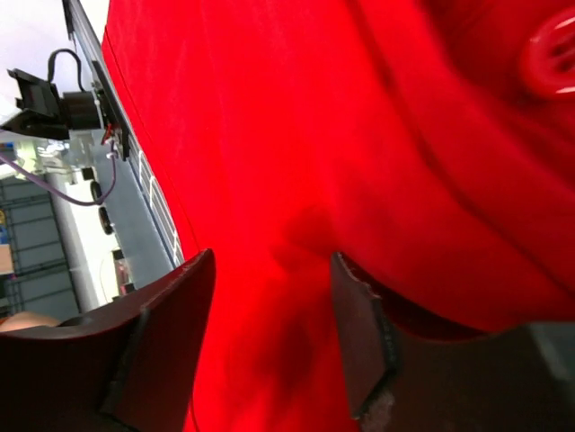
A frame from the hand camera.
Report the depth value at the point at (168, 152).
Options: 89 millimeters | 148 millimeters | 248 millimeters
248 millimeters

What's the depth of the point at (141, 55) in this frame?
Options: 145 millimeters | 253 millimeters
253 millimeters

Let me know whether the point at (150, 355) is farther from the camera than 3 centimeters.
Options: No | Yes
Yes

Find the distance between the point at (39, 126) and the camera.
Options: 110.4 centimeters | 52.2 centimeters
52.2 centimeters

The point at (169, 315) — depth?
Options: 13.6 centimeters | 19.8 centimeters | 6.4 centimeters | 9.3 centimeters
9.3 centimeters

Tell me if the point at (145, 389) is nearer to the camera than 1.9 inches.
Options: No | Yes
No

